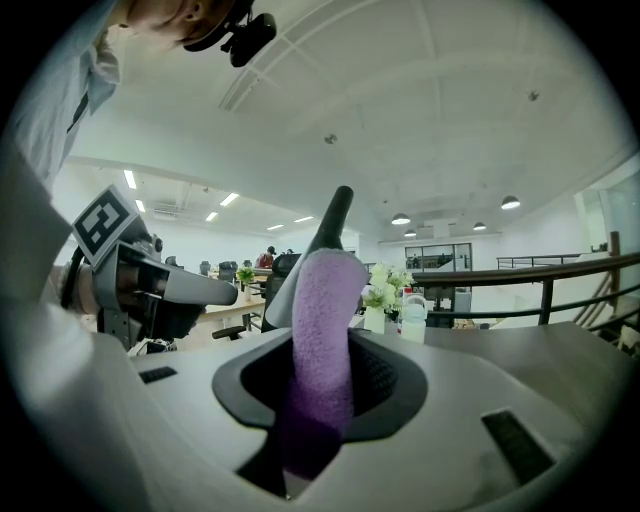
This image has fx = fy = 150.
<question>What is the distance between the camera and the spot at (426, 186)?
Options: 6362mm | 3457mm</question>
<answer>3457mm</answer>
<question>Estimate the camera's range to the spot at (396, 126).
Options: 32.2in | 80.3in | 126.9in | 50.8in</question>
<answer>80.3in</answer>
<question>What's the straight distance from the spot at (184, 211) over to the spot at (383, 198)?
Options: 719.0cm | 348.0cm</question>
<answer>719.0cm</answer>
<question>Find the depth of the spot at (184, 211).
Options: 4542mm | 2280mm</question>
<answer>4542mm</answer>
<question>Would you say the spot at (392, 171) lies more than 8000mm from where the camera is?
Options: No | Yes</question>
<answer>No</answer>
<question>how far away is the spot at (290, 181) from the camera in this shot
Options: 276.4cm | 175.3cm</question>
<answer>276.4cm</answer>
